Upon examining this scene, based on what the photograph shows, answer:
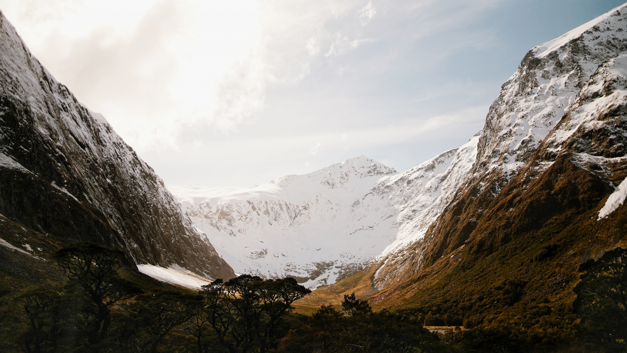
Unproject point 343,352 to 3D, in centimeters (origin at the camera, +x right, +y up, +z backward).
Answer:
(425, -2469, -4134)

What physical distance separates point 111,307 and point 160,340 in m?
10.1

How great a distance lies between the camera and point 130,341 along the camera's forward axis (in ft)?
129

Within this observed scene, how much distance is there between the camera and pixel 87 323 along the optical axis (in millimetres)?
36562

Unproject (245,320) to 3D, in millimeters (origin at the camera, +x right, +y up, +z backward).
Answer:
(-11063, -23470, -48000)

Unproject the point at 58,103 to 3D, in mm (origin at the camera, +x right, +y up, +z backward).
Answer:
(-68804, 19762, -79438)

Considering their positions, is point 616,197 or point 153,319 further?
point 616,197

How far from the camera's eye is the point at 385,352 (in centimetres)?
4088

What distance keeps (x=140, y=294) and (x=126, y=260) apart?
18.7m

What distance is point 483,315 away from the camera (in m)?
64.4

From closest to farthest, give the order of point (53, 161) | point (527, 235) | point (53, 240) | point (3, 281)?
point (3, 281) → point (53, 240) → point (53, 161) → point (527, 235)

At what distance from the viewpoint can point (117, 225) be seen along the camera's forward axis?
261 ft

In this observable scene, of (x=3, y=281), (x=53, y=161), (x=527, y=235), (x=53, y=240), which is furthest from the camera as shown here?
(x=527, y=235)

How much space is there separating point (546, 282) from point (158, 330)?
234 feet

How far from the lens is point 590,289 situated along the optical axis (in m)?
47.6

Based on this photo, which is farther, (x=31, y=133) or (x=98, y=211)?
(x=98, y=211)

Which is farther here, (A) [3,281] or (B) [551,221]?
(B) [551,221]

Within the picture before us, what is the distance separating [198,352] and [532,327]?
52.8 metres

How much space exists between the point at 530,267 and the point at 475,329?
3083cm

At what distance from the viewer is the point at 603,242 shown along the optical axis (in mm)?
53281

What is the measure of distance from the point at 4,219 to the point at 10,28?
5032 centimetres

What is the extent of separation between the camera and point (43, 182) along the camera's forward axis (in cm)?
5856

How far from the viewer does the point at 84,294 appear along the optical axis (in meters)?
37.2
